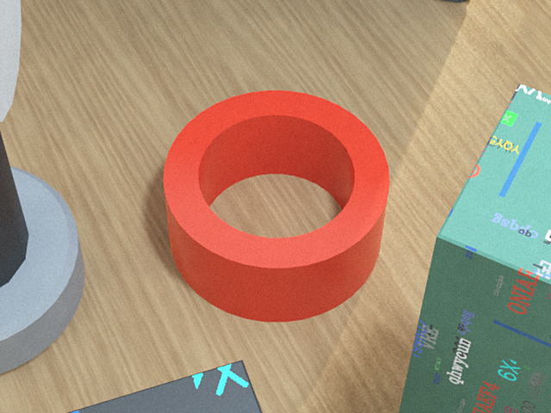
Which is nearer to us in this shot, pixel (309, 271) or pixel (523, 255)? Answer: pixel (523, 255)
What distance separates pixel (412, 381) from the camera? Roughly is fine. Answer: 0.41 metres
distance from camera to pixel (347, 34)? Roughly is fine. Answer: 0.68 metres
